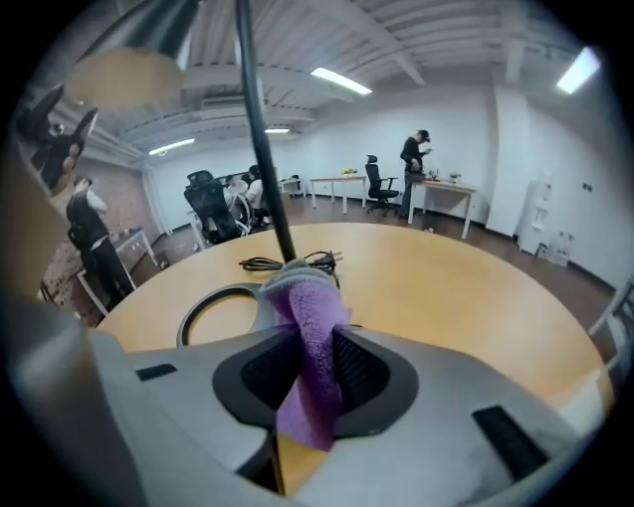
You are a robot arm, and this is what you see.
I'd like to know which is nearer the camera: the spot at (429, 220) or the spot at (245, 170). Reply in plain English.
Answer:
Between the spot at (245, 170) and the spot at (429, 220), the nearer to the camera turns out to be the spot at (429, 220).
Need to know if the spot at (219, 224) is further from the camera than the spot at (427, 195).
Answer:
no
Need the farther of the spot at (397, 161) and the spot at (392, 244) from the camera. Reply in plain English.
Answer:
When the spot at (397, 161) and the spot at (392, 244) are compared by camera distance, the farther is the spot at (397, 161).
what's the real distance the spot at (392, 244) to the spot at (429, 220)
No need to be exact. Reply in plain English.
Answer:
From the spot at (392, 244) to the spot at (429, 220) it is 2.8 metres.
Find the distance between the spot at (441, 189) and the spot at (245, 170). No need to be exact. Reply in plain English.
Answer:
distance from the spot at (441, 189) to the spot at (245, 170) is roughly 5.7 metres
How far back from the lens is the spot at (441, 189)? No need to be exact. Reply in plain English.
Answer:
In this image, the depth of the spot at (441, 189) is roughly 2.2 metres.
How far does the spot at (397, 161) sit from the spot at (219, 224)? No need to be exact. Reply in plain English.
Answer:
Measured point to point, the spot at (219, 224) and the spot at (397, 161) are 3.4 metres apart.
